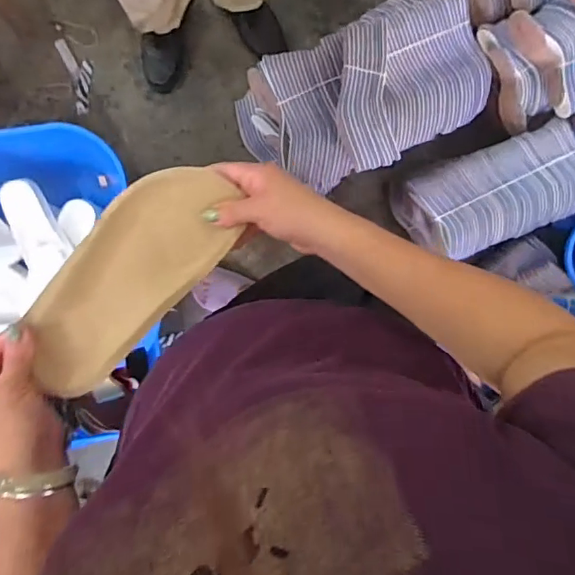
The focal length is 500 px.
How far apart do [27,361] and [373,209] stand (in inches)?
42.28

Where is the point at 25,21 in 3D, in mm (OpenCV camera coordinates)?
(-668, -679, 1290)

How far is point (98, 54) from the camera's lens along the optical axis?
1.319m

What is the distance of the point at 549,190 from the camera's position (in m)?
1.131

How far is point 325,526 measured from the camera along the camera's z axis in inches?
8.80

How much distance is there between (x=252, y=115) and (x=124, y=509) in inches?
36.63

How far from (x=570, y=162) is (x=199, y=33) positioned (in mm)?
959

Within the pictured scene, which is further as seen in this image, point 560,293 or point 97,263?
point 560,293

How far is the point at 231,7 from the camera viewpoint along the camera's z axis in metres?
1.190

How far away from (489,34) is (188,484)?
1.171 meters

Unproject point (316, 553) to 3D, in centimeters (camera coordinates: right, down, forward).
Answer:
(1.2, 11.2, 21.8)

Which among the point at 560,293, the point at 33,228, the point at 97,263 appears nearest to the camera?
the point at 97,263

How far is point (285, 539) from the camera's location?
0.225 m

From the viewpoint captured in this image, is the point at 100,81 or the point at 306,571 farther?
the point at 100,81

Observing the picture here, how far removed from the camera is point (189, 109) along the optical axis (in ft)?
4.408

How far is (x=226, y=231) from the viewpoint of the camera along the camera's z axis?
46.7 centimetres

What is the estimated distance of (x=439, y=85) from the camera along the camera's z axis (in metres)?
0.902

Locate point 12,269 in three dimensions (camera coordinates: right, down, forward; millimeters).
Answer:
(-580, -40, 1094)

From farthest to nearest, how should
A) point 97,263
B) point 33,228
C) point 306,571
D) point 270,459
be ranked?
point 33,228 > point 97,263 > point 270,459 > point 306,571

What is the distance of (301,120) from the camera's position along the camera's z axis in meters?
0.906

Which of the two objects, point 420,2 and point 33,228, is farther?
point 33,228

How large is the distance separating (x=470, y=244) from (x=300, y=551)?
104.9 centimetres

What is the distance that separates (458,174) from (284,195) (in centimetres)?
81.0
